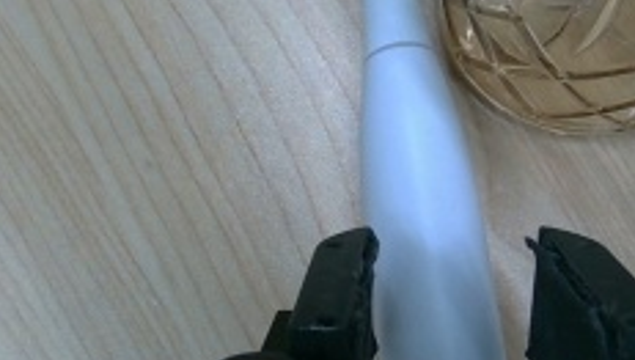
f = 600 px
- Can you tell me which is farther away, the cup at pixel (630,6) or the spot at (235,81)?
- the spot at (235,81)
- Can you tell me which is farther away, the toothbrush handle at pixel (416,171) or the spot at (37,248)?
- the spot at (37,248)
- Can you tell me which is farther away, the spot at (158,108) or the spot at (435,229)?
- the spot at (158,108)
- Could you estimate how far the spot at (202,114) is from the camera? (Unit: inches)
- 5.9 inches
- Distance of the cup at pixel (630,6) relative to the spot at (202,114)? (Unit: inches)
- 3.8 inches
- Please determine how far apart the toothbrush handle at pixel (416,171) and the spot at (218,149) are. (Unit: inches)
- 2.3 inches
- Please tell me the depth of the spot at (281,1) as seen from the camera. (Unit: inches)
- 6.1 inches
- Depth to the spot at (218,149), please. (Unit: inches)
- 5.7 inches
